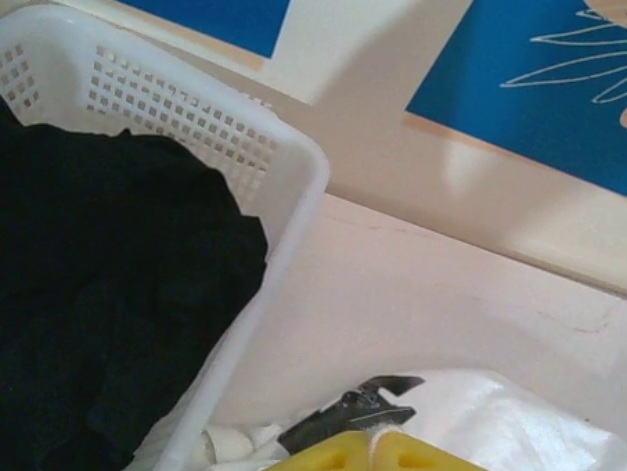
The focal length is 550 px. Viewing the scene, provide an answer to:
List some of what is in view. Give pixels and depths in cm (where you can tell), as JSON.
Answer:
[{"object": "white plastic basket", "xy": [157, 101], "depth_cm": 46.8}, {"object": "black garment", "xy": [60, 302]}]

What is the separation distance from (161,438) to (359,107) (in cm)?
31.5

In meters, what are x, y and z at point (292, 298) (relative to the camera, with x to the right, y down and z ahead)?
(-0.018, 0.057, 0.491)

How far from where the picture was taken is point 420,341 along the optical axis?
0.51 m

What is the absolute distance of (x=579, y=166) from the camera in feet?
1.66

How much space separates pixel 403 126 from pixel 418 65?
6.7cm

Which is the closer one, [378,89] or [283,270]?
[283,270]

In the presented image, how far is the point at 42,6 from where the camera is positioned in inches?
17.21

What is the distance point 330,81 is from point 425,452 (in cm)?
42.2

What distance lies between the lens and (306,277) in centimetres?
50.7

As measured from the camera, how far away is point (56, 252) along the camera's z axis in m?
0.39

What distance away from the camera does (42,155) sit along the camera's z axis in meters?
0.41

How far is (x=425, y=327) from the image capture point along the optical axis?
519 mm

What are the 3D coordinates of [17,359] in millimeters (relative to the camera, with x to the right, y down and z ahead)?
(-154, 65, 295)

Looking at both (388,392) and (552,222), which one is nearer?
(388,392)

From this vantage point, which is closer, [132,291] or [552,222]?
[132,291]

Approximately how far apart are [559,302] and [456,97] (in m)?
0.28

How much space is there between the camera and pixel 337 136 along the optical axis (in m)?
0.52
